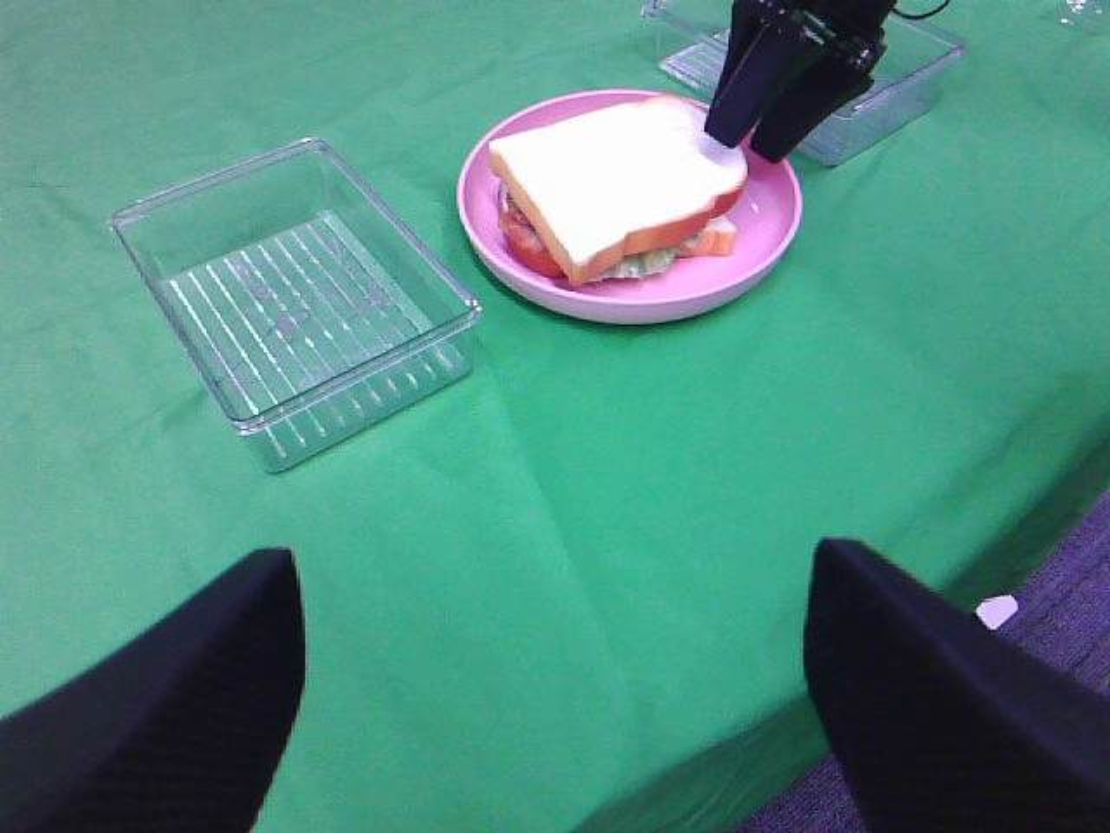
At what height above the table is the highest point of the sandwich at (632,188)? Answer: Its top is 50 millimeters up.
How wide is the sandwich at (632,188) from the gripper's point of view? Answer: Around 151 millimeters across.
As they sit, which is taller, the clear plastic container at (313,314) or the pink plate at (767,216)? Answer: It's the clear plastic container.
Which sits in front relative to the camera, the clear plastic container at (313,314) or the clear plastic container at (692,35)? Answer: The clear plastic container at (313,314) is nearer the lens.
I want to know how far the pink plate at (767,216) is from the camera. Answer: I'd say 535 millimeters.
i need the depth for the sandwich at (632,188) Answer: About 503 millimeters.
